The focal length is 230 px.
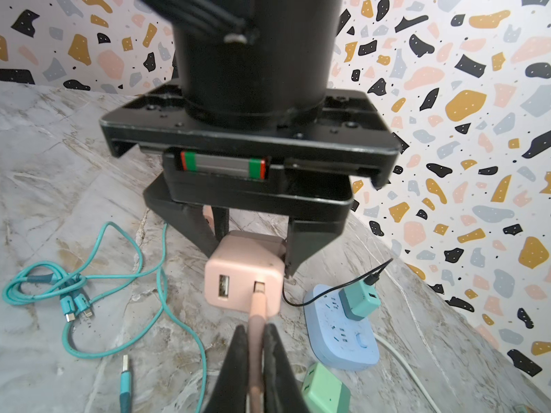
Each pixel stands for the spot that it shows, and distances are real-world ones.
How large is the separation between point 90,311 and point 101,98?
424 mm

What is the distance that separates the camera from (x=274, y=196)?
8.2 cm

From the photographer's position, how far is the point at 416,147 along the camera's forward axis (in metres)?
0.600

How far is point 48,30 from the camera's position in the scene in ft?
1.308

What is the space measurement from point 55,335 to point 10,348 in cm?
2.7

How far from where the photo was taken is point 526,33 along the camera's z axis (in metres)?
0.475

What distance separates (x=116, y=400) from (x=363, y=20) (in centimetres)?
79.7

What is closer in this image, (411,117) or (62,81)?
(62,81)

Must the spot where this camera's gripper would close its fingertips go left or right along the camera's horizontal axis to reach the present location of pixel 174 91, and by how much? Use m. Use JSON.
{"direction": "left", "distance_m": 0.040}

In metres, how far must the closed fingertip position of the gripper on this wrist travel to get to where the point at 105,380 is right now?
0.187

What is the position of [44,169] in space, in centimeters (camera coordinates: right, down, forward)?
(-30.8, -4.6, 28.2)

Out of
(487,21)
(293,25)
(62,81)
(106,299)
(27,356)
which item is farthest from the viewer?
(487,21)

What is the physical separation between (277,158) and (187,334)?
24.1 centimetres

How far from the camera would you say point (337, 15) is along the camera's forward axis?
7.1cm

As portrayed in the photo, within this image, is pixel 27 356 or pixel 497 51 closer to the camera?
pixel 27 356

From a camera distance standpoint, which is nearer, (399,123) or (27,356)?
(27,356)

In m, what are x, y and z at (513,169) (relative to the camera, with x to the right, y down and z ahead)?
(0.488, -0.072, 0.523)

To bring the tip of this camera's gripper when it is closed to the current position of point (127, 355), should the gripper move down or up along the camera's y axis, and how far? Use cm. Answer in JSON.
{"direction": "down", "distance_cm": 7.9}

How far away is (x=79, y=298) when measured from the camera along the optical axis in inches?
7.91

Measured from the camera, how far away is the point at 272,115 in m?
0.073

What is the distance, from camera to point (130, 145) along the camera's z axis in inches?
3.30

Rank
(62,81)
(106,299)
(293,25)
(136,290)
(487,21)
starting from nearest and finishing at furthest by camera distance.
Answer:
1. (293,25)
2. (106,299)
3. (136,290)
4. (62,81)
5. (487,21)

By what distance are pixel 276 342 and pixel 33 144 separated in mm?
423

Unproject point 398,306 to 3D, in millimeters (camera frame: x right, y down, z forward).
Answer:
(240, 184, 480)

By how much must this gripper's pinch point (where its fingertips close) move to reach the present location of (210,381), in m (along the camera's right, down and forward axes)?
(-0.058, 0.113, 0.131)

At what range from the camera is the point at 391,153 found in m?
0.071

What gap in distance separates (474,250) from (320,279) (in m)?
0.420
